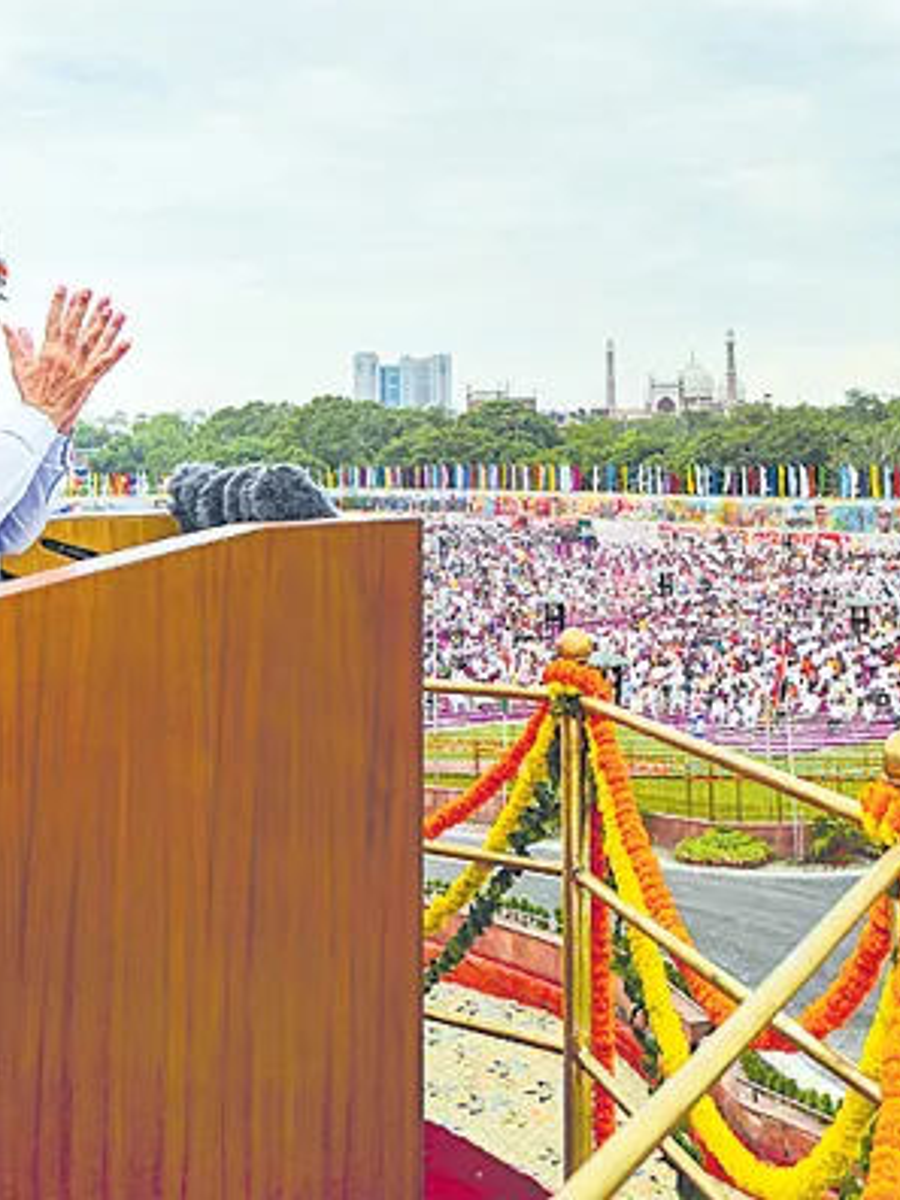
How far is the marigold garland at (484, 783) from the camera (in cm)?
313.7
